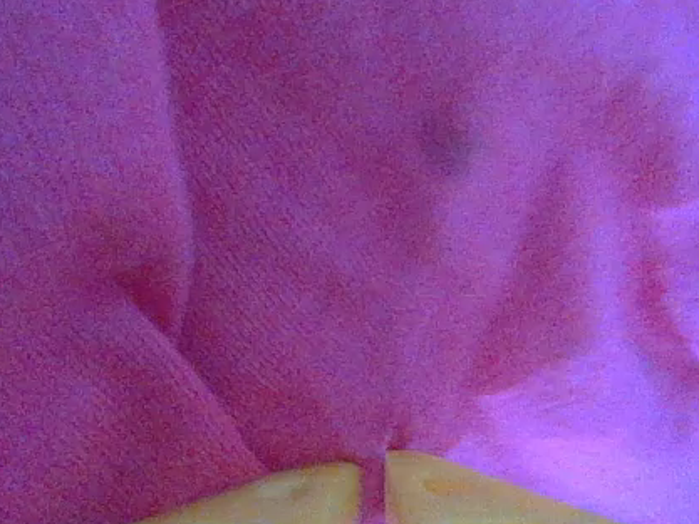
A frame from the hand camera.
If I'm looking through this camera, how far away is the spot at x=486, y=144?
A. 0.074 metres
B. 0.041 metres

A

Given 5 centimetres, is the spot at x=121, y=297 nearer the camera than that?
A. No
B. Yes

A

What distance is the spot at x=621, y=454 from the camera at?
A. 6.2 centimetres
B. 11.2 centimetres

B

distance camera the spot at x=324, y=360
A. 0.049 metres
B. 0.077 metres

B

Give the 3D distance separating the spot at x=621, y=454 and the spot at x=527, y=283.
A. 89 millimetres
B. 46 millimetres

B

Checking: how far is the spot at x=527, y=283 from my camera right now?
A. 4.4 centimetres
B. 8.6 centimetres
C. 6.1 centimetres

B

